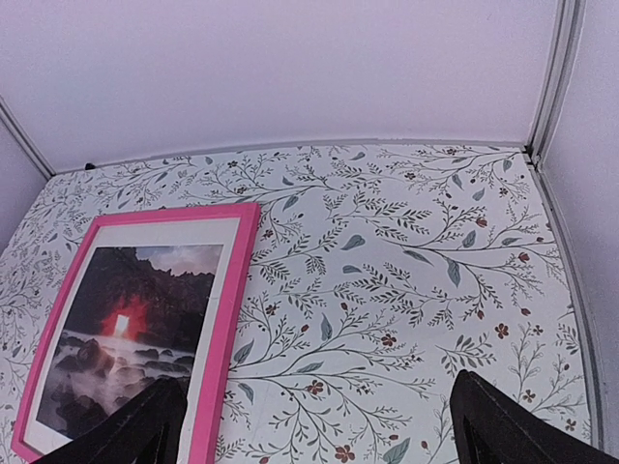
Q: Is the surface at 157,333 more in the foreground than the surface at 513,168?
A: Yes.
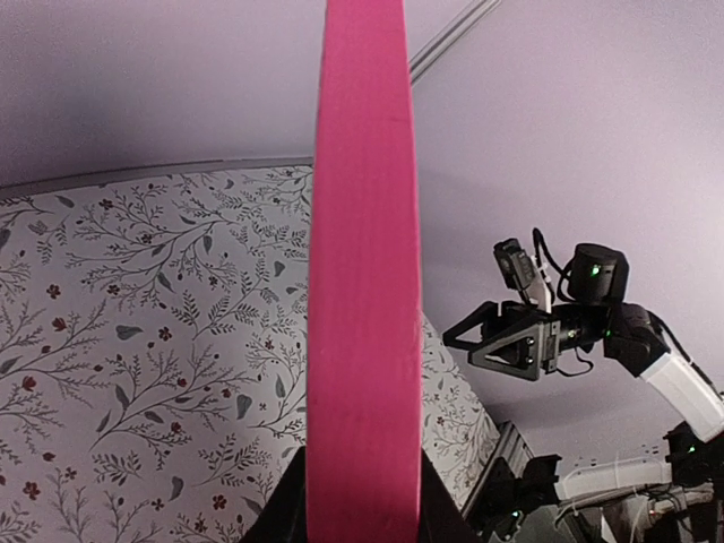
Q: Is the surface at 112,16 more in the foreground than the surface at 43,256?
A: Yes.
